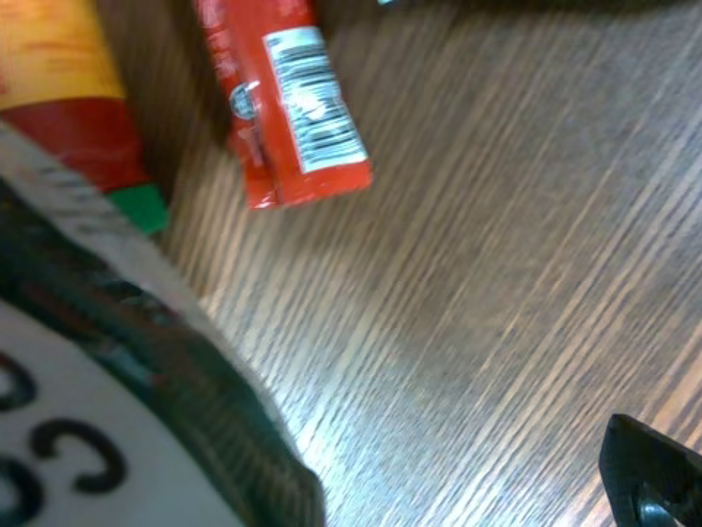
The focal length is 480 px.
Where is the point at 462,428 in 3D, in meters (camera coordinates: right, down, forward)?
(0.032, 0.047, 0.135)

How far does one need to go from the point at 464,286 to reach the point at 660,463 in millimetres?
62

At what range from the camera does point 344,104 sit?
123mm

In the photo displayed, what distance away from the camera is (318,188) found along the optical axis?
0.12 metres

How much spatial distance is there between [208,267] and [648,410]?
0.423ft

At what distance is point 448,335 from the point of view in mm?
130

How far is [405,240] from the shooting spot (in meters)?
0.13

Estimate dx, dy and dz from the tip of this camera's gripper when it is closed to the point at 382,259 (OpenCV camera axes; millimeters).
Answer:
(4, -36, 35)

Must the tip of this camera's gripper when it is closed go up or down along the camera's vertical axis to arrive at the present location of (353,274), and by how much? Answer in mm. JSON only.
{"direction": "up", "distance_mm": 31}

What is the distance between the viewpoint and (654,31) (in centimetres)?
10.6

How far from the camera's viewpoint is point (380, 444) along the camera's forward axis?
0.462 ft

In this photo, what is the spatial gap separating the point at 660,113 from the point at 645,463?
0.262 ft

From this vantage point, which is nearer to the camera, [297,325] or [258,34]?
[258,34]

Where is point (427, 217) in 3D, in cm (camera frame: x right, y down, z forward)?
(2.0, -1.2, 12.5)

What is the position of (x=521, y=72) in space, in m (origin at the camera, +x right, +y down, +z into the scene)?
(0.042, -0.047, 0.113)

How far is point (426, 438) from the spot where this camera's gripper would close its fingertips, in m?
0.05

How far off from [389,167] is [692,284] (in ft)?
0.27

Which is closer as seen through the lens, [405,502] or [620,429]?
[620,429]

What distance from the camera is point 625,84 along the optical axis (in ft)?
0.36

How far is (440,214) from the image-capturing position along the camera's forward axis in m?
0.12

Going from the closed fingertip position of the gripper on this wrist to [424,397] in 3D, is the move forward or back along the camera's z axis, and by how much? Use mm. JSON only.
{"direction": "forward", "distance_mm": 41}

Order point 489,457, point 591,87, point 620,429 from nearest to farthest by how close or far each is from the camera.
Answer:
point 620,429 → point 591,87 → point 489,457

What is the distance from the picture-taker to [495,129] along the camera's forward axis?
0.12 m

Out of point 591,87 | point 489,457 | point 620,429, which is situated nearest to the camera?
point 620,429

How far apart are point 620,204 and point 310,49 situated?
0.09 m

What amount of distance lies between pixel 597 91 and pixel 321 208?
7.5 centimetres

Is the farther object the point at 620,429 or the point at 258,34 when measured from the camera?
the point at 258,34
